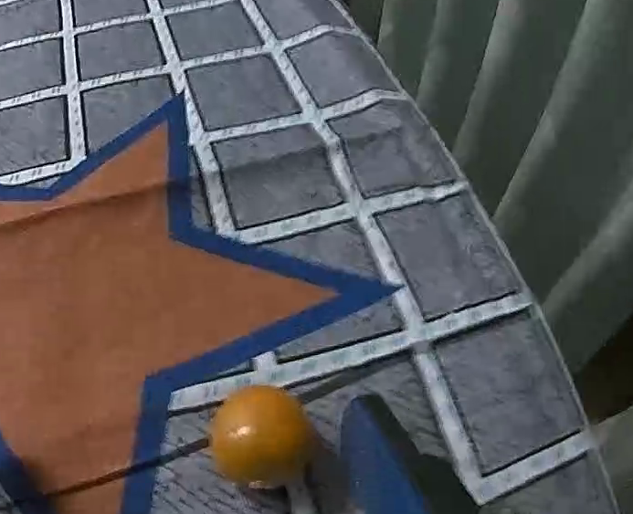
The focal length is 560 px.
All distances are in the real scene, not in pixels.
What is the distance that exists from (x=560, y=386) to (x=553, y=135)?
51.7 centimetres

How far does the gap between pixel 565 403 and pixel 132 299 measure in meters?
0.115

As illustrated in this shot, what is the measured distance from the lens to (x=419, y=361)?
0.136 m

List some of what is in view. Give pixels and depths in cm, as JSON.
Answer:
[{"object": "yellow fruit", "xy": [259, 435], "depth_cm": 10.6}]

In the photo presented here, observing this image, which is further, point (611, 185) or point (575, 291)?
point (575, 291)

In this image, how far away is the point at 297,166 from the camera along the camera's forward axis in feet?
0.559

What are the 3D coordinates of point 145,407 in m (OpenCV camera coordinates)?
(-0.038, 0.035, 0.121)

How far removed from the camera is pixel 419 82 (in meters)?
0.876

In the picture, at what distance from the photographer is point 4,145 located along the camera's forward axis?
16.6cm

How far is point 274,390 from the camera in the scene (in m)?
0.114

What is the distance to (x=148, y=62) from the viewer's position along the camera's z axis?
0.649ft

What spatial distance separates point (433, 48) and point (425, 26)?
57mm

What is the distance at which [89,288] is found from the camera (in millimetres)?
138

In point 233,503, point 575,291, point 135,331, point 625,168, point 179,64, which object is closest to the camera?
point 233,503

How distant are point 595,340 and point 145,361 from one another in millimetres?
642

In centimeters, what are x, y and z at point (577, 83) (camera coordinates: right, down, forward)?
(28.1, -17.2, 52.0)

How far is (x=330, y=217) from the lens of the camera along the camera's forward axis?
160 millimetres

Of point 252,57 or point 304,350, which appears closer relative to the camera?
point 304,350
